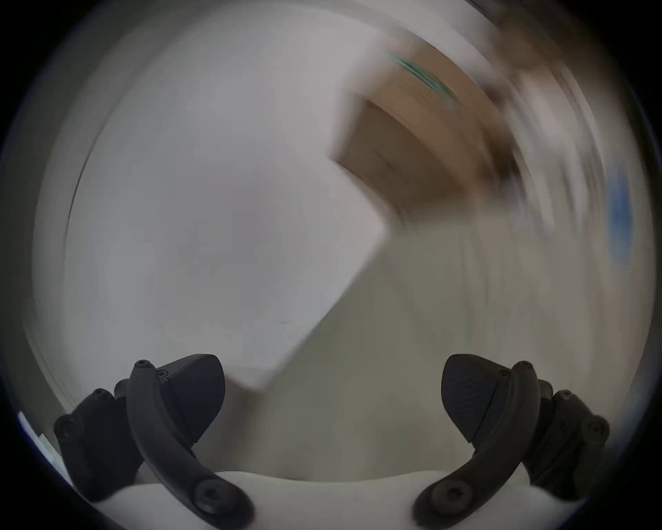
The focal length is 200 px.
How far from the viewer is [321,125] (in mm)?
959

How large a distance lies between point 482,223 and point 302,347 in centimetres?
111.6

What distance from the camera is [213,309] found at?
109.5 cm

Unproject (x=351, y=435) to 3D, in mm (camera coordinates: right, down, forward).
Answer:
(53, 436, 375)

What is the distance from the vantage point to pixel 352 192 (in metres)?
1.064

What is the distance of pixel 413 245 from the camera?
2.696ft

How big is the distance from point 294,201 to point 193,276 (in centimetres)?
79.2

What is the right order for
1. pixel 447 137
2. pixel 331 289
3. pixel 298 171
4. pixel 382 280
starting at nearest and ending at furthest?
pixel 447 137, pixel 382 280, pixel 298 171, pixel 331 289

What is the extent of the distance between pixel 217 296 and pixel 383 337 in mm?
1010

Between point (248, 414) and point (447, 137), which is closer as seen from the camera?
point (447, 137)

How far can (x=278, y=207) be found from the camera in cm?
103.6

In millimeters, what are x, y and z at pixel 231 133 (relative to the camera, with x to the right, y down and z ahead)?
(-592, -789, 900)

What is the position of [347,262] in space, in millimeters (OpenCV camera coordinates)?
(94, -16, 1133)

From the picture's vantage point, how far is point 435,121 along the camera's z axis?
1.435 feet

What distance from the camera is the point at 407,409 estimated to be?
1.110ft

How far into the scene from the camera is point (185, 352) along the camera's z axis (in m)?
1.115

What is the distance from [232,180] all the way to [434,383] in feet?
4.131

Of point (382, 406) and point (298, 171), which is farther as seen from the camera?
point (298, 171)

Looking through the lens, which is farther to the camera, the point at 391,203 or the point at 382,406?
the point at 391,203

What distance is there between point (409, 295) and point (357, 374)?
319 mm

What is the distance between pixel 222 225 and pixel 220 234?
5.2 cm

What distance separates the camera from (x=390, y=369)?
477 mm

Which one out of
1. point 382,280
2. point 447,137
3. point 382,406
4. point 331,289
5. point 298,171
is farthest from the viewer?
point 331,289
